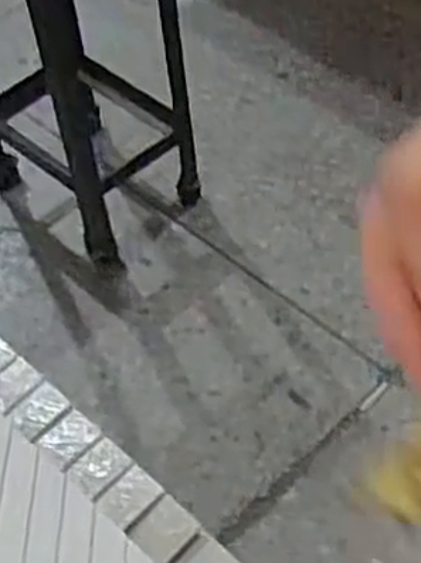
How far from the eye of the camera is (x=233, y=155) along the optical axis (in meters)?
1.51

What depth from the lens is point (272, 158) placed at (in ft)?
4.96

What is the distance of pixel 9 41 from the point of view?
1.76 m

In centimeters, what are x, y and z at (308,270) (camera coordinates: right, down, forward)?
(13.7, -1.6, 135.7)

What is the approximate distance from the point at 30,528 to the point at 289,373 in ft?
3.20

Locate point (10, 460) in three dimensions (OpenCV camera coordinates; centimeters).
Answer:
(-6.4, 5.7, 31.3)

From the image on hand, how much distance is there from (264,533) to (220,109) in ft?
2.50

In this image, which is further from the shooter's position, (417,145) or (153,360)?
(153,360)

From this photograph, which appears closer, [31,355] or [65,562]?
[65,562]

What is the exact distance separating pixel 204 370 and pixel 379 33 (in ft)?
2.39

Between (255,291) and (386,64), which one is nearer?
(255,291)

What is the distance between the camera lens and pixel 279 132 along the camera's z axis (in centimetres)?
156.1

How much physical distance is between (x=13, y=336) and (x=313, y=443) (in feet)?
1.40

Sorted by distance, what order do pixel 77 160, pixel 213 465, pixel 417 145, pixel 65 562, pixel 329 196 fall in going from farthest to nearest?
pixel 329 196, pixel 77 160, pixel 213 465, pixel 65 562, pixel 417 145

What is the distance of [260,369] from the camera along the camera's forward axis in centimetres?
126.1

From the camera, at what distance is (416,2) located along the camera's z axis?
176.4cm

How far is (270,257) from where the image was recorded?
1.38 meters

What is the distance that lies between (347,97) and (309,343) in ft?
1.67

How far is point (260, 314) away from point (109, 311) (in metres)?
0.20

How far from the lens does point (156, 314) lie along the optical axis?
51.95 inches

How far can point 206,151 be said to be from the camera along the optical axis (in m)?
1.51

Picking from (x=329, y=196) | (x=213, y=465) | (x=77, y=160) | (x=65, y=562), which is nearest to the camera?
(x=65, y=562)

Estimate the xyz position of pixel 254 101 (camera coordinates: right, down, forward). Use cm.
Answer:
(7.4, -30.0, 162.4)
